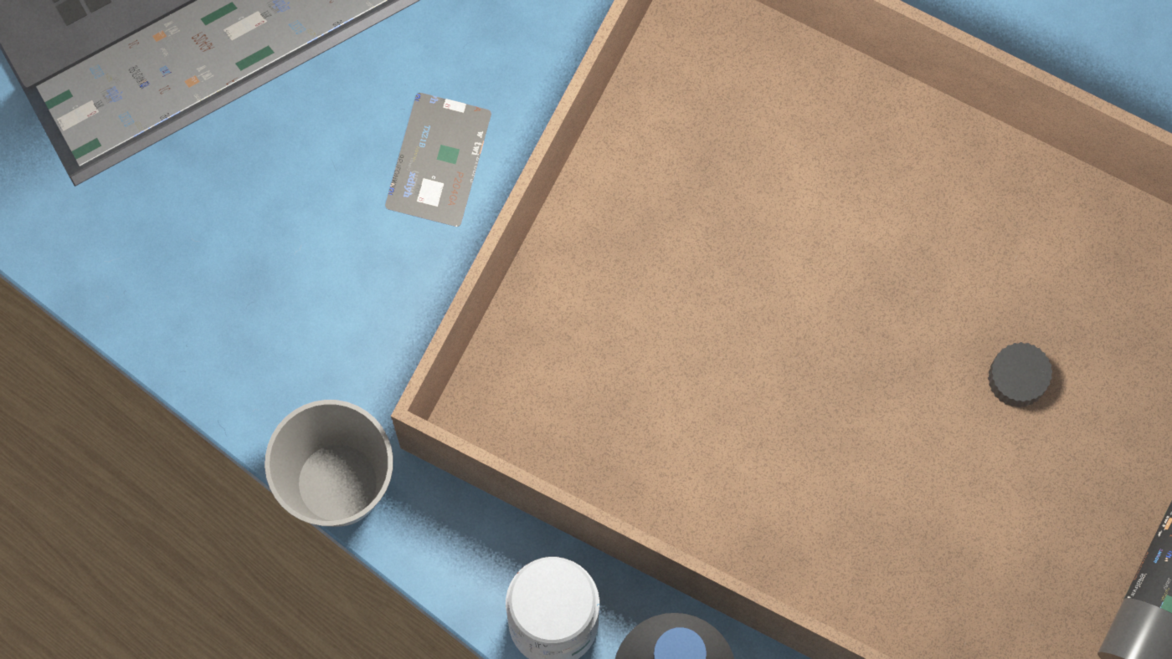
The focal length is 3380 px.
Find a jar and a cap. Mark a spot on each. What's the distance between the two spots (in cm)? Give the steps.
Jar: at (552, 610), depth: about 214.2 cm
Cap: at (1020, 375), depth: about 226.8 cm
Offset across the image: about 34.6 cm
Depth offset = 226.8 - 214.2 = 12.6 cm
Distance = sqrt(offset across the image^2 + depth offset^2) = sqrt(34.6^2 + 12.6^2) = 36.8 cm
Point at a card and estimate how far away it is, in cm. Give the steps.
Pixel: (438, 160)
Edges: (422, 217), (454, 101)
Span in pixels = sqrt((454 - 422)^2 + (217 - 101)^2) = 120 px
Real span: about 8.5 cm
Depth = focal length * real span / span in pixels = 3380 * 8.5 / 120 = 239.4 cm
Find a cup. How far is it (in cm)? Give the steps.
Pixel: (329, 462)
Edges: (296, 516), (361, 408)
Span in pixels = sqrt((361 - 296)^2 + (516 - 408)^2) = 126 px
Real span: about 8.5 cm
Depth = focal length * real span / span in pixels = 3380 * 8.5 / 126 = 228.0 cm
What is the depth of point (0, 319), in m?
3.261
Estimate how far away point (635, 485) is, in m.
2.274
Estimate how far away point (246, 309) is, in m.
2.302
